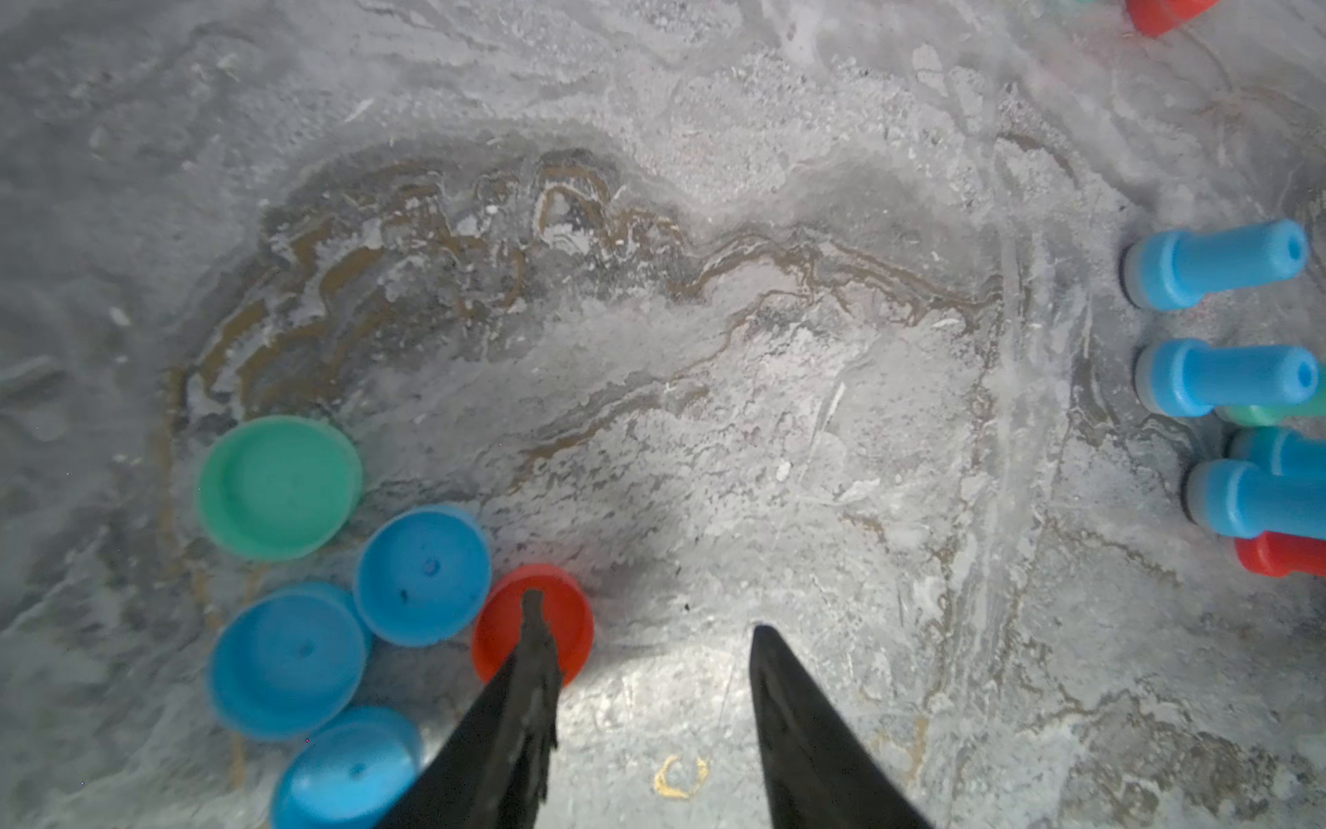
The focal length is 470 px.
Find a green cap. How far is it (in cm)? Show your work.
Location: (283, 470)
Edges: (279, 416), (279, 560)
Apparent size = 560 - 416 = 144 px
True size ≈ 2.7 cm
Depth = focal length * true size / apparent size = 470 * 2.7 / 144 = 8.8 cm
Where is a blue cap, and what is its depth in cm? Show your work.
Location: (292, 651)
Edges: (255, 602), (321, 725)
Apparent size = sqrt((321 - 255)^2 + (725 - 602)^2) = 140 px
True size ≈ 2.6 cm
Depth = focal length * true size / apparent size = 470 * 2.6 / 140 = 8.7 cm
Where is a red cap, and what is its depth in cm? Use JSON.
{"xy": [568, 614], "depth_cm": 10.8}
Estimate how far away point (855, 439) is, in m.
0.137
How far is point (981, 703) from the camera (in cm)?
14.7
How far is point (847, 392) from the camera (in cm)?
13.6
